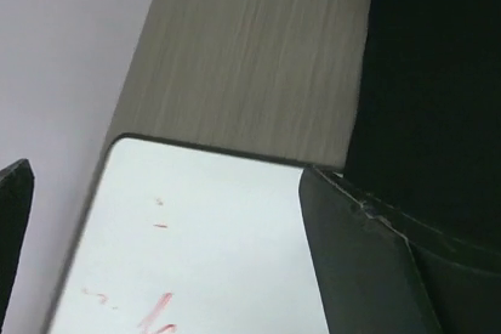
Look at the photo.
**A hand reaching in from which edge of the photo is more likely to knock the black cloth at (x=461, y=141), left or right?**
Right

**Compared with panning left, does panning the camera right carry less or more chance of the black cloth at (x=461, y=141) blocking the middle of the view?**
More

